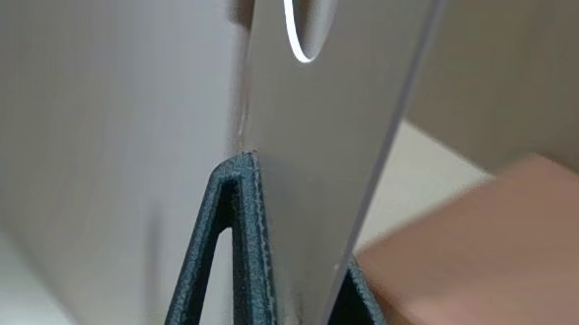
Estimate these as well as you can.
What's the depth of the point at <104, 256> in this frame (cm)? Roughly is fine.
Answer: 101 centimetres
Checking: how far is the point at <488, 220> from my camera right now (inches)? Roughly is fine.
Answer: 34 inches
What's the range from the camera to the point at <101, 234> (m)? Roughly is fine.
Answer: 0.99 metres
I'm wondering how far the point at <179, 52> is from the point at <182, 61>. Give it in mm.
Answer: 10 millimetres
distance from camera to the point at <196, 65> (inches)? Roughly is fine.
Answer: 25 inches
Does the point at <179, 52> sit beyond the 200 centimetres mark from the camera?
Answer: nope
